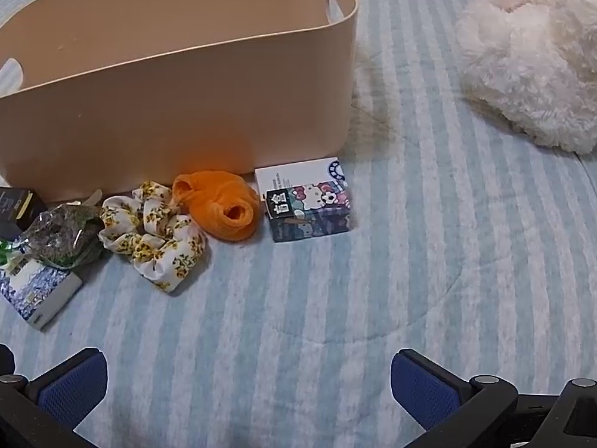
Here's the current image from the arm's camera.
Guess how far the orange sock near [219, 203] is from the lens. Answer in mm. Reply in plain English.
Seen from the camera, the orange sock near [219, 203] lies at a depth of 267 millimetres.
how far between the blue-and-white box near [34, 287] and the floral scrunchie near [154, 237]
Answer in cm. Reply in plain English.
The straight-line distance between the blue-and-white box near [34, 287] and the floral scrunchie near [154, 237] is 8.5 centimetres.
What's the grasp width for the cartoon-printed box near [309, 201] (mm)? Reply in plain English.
The cartoon-printed box near [309, 201] has a width of 32 millimetres.
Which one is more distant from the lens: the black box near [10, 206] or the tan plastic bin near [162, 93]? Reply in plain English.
For the black box near [10, 206] versus the tan plastic bin near [162, 93], the deeper object is the black box.
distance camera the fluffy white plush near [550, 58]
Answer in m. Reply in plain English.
From the viewpoint of this photo, the fluffy white plush near [550, 58] is 0.252 metres away.
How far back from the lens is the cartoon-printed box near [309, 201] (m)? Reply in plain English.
Measured from the camera, the cartoon-printed box near [309, 201] is 0.262 metres away.
